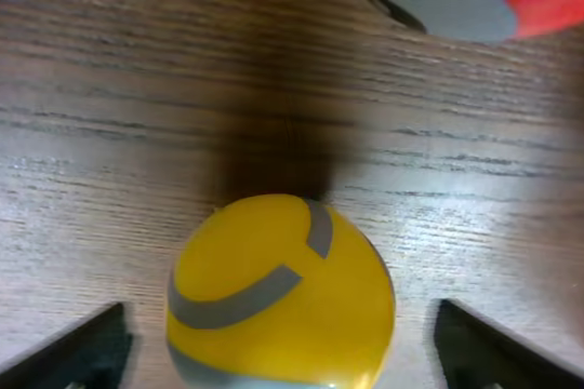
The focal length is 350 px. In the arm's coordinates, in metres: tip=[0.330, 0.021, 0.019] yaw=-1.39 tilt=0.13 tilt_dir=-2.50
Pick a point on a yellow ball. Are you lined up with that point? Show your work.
Yellow ball: at (280, 312)
Spot straight below the gripper: (278, 242)
Gap right in the image ≈ -0.002 m
Gap up in the image ≈ 0.025 m (as if seen from straight overhead; perspective puts the point's pixel below the landing spot)
Image right, in the arm's axes = (cos(yaw), sin(yaw)) = (cos(-1.39), sin(-1.39)) = (0.180, -0.984)
Image up, in the arm's axes = (-sin(yaw), cos(yaw)) = (0.984, 0.180)
Move = gap right · image right + gap up · image up = -0.002 · (0.180, -0.984) + 0.025 · (0.984, 0.180) = (0.024, 0.006) m
Target = tip + move = (0.330, 0.021) + (0.024, 0.006) = (0.354, 0.027) m
Distance to move = √(0.024² + 0.006²) = 0.025 m
Lined up (within 0.02 m)? 0.025 ≥ 0.02, so no
